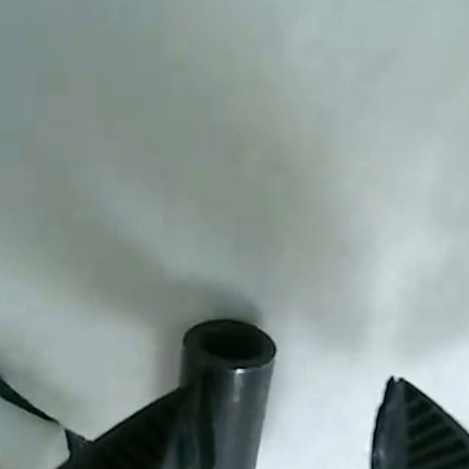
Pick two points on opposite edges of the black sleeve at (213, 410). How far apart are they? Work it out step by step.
Physical size ~ 1.6 cm
Edge pixels: (185, 408), (265, 416)
Size in pixels = sqrt((265 - 185)**2 + (416 - 408)**2) = 80 px
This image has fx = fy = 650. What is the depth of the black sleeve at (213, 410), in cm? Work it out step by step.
Distance from the camera = focal length * physical size / size in pixels = 650 * 1.6 / 80 = 13.0 cm
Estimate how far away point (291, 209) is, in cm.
11.8
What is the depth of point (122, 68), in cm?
10.8
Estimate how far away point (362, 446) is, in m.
0.144
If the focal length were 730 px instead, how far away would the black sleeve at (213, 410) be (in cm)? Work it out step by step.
Distance from the camera = focal length * physical size / size in pixels = 730 * 1.6 / 80 = 14.6 cm
